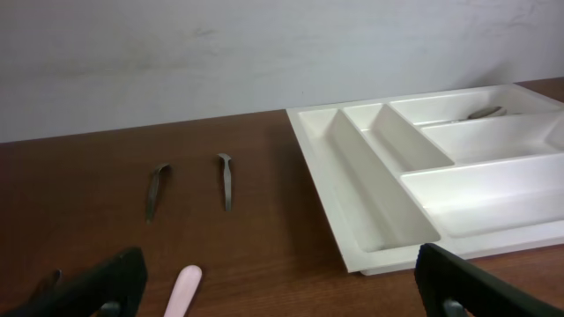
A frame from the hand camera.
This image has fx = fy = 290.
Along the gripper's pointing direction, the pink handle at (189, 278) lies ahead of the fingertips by 125 millimetres.
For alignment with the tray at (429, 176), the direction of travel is right.
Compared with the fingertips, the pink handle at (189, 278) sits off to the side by 90 millimetres left.
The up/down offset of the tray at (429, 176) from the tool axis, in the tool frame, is 89 millimetres down.
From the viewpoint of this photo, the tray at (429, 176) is 327 millimetres away.
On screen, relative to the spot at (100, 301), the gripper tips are higher.
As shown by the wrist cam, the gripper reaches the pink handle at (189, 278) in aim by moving down.
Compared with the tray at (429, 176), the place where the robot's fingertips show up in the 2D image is lower.
